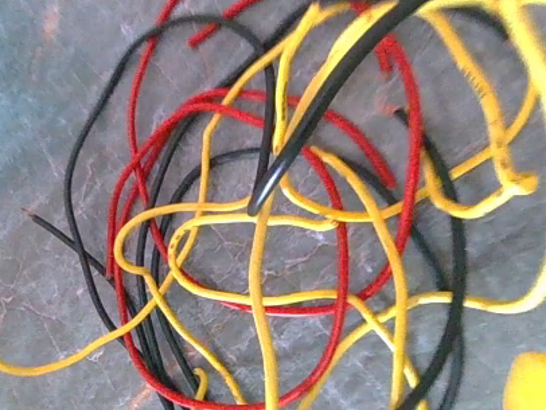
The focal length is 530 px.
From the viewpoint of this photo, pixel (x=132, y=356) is 8.5 in away.
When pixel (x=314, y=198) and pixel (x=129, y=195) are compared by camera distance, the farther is pixel (x=129, y=195).
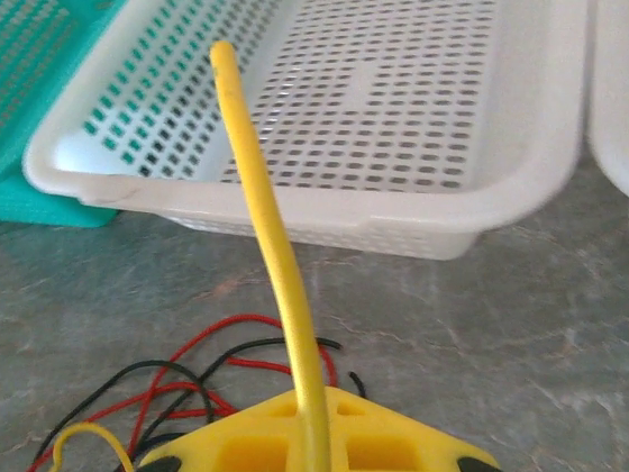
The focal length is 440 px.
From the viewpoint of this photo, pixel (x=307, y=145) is 12.4 in away.
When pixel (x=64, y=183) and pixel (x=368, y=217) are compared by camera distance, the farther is pixel (x=64, y=183).
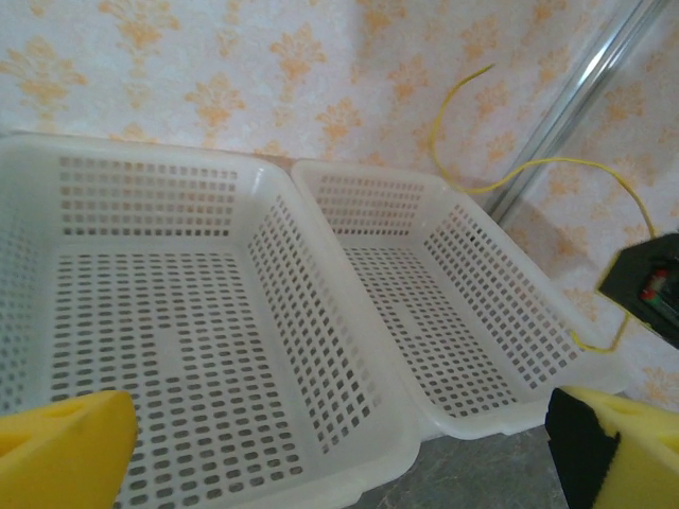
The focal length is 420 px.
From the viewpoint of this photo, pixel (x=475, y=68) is 20.2 in away.
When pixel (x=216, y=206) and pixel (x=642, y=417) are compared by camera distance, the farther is pixel (x=216, y=206).
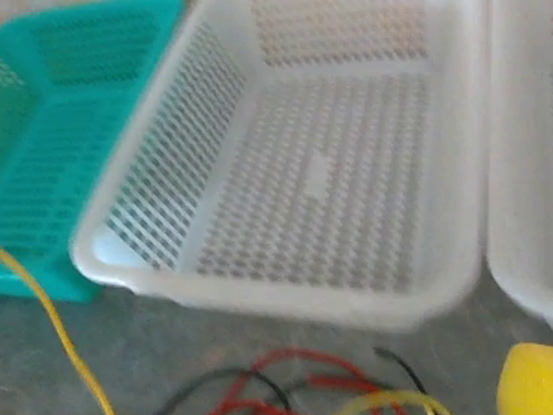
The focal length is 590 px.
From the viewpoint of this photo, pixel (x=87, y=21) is 24.8 in away.
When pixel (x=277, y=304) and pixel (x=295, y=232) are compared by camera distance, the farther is pixel (x=295, y=232).
